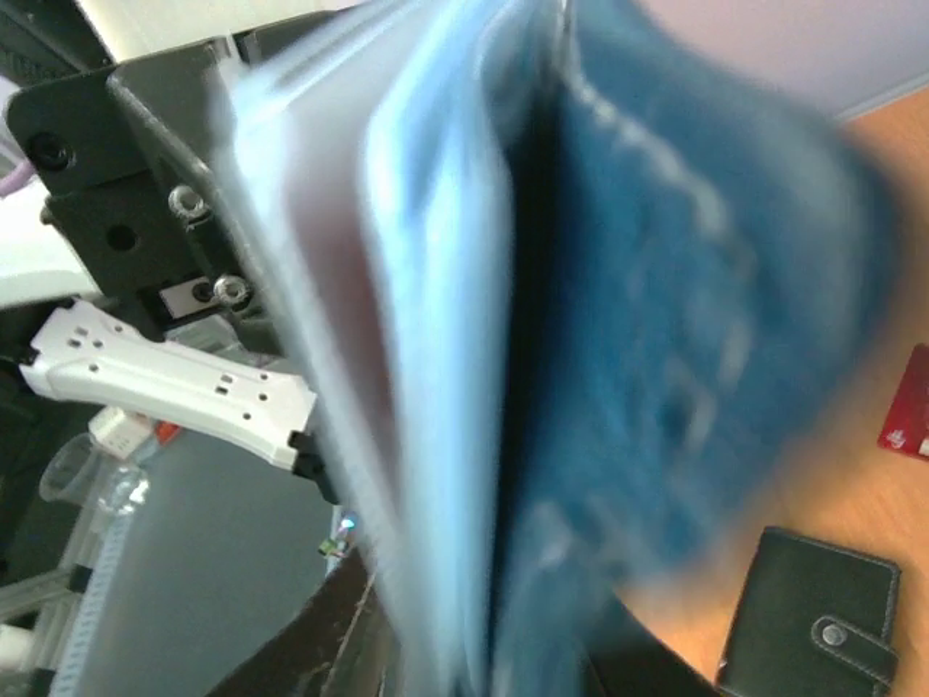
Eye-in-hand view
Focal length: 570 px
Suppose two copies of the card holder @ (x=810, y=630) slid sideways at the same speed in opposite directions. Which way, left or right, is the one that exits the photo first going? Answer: right
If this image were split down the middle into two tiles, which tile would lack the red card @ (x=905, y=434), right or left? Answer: left
